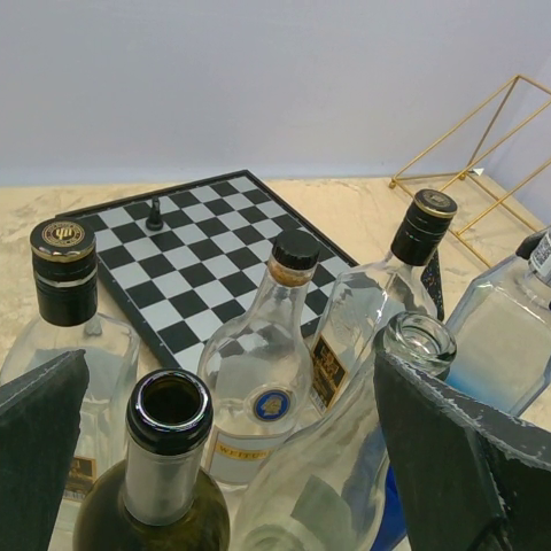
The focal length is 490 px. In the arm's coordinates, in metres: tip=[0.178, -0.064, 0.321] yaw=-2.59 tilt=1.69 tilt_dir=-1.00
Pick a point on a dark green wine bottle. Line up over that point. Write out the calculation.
Dark green wine bottle: pixel (153, 507)
Spot straight below the gripper: (217, 413)
Gap right in the picture ≈ -0.017 m
Gap up in the picture ≈ -0.012 m
Picture right, in the arm's axes = (cos(yaw), sin(yaw)) = (cos(-2.59), sin(-2.59)) = (-0.852, -0.524)
Picture up, in the arm's axes = (-sin(yaw), cos(yaw)) = (0.524, -0.852)
Move = gap right * picture right + gap up * picture up = -0.017 * (-0.852, -0.524) + (-0.012) * (0.524, -0.852) = (0.008, 0.019) m
Goal = tip + move = (0.178, -0.064) + (0.008, 0.019) = (0.186, -0.045) m
Length of the move = sqrt(0.008^2 + 0.019^2) = 0.021 m
Lined up before moving (within 0.02 m)? 0.021 >= 0.02, so no
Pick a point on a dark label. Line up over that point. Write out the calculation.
Dark label: pixel (328, 370)
Spot straight below the gripper: (217, 413)
Gap right in the picture ≈ 0.108 m
Gap up in the picture ≈ 0.164 m
Picture right, in the arm's axes = (cos(yaw), sin(yaw)) = (cos(-2.59), sin(-2.59)) = (-0.852, -0.524)
Picture up, in the arm's axes = (-sin(yaw), cos(yaw)) = (0.524, -0.852)
Move = gap right * picture right + gap up * picture up = 0.108 * (-0.852, -0.524) + 0.164 * (0.524, -0.852) = (-0.006, -0.196) m
Goal = tip + move = (0.178, -0.064) + (-0.006, -0.196) = (0.172, -0.260) m
Length of the move = sqrt((-0.006)^2 + (-0.196)^2) = 0.196 m
Lined up before moving (within 0.02 m)? 0.196 >= 0.02, so no
